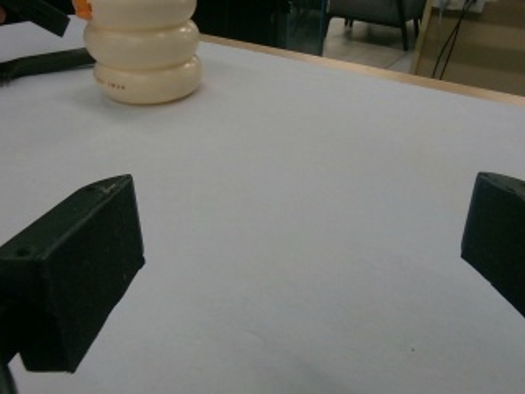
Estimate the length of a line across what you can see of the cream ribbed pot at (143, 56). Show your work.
Real size ≈ 9.0 cm
Opposite edges: (91, 52), (196, 52)
Size in the image = 196 - 91 = 105 px
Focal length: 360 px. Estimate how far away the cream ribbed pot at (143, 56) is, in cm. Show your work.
Depth = focal length · real size / size in the image = 360 · 9.0 / 105 = 30.9 cm
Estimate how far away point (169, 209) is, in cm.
21.4
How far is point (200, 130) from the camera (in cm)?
29.6
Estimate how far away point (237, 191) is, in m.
0.231
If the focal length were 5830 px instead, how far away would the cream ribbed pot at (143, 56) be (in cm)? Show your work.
Depth = focal length · real size / size in the image = 5830 · 9.0 / 105 = 499.7 cm
